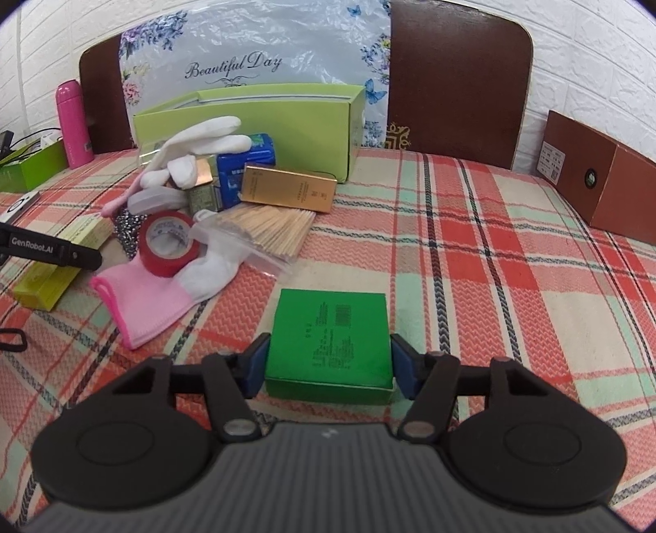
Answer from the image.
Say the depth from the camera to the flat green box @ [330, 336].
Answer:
Roughly 13.2 centimeters.
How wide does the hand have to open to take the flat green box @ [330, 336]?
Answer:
About 5.2 centimeters.
